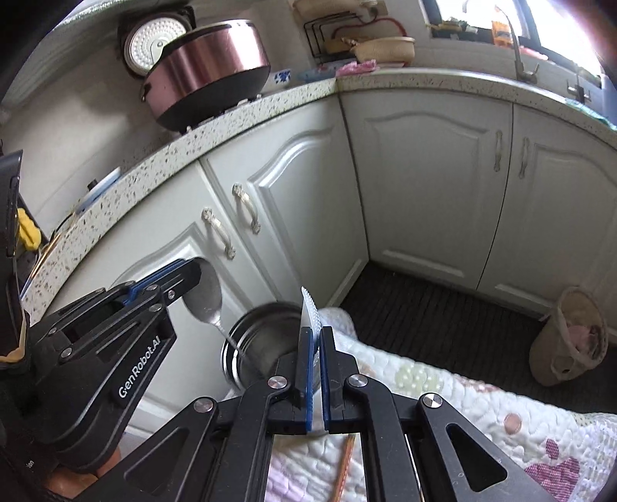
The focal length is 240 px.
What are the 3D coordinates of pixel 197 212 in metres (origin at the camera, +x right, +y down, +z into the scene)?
(-0.179, -0.097, 0.339)

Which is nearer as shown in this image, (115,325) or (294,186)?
(115,325)

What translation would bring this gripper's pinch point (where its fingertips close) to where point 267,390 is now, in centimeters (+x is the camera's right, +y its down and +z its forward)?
(-1.6, 0.3, -5.5)

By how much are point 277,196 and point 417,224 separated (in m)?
0.477

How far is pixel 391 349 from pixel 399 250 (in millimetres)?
360

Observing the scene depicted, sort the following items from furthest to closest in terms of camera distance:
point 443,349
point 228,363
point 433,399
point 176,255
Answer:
1. point 443,349
2. point 176,255
3. point 228,363
4. point 433,399

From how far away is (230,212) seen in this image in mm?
393

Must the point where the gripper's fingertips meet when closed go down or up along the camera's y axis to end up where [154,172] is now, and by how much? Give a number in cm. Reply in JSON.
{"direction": "up", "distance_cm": 17.0}

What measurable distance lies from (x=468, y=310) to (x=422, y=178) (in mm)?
518

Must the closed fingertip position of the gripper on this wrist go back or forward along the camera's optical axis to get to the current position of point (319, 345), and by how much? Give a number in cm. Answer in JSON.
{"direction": "back", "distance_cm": 1.8}

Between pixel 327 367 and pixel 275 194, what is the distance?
1.416ft

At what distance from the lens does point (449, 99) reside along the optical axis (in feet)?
1.179

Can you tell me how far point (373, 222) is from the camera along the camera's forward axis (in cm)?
82.0

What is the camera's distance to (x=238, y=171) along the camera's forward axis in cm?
37.6

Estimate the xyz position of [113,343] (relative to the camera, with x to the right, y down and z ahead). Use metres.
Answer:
(-0.080, 0.028, 0.069)

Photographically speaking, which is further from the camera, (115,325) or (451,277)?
(451,277)

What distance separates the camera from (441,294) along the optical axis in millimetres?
826

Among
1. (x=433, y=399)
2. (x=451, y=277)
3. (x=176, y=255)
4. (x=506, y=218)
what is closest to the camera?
(x=433, y=399)

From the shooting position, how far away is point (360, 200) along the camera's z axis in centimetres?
78.1

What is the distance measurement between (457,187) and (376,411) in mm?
657

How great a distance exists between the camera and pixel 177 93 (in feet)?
1.104

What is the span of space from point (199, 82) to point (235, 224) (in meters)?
0.319

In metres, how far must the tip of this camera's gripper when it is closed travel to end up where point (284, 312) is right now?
0.056

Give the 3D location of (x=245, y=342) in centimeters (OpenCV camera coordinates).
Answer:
(-5.1, 5.4, 17.9)

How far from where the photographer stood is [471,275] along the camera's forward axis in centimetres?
69.7

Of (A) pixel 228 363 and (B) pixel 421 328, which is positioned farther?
(B) pixel 421 328

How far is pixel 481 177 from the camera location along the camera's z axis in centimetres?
45.4
